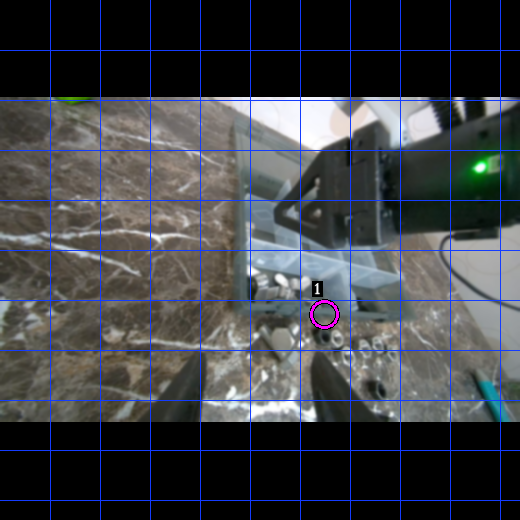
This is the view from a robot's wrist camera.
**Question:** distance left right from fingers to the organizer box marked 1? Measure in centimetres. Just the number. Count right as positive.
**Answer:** +8.2

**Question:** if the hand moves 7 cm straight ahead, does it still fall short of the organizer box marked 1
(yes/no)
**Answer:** Yes

